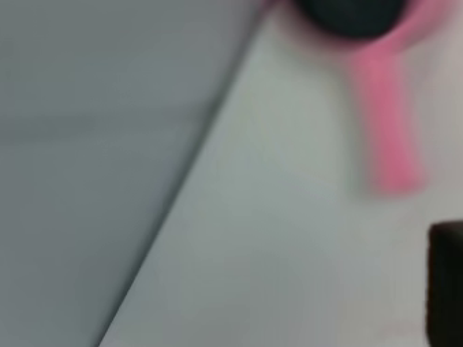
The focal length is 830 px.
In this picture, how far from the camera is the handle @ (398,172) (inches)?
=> 17.8 inches
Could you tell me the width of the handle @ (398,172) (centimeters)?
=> 2.4 centimeters
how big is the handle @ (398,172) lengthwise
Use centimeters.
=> 8.0 centimeters
